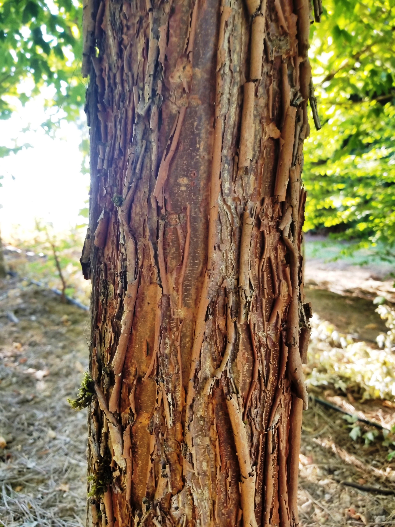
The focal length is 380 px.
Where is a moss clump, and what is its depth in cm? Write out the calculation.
Pixel: (101, 477)
Opposite edges: (95, 497), (108, 450)
Span in pixels = sqrt((108 - 95)**2 + (497 - 450)**2) = 49 px
Real span ~ 4.6 cm
Distance = focal length * real span / span in pixels = 380 * 4.6 / 49 = 35.7 cm
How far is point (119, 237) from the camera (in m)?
0.325
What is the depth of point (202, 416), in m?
0.315
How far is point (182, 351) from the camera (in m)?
0.314
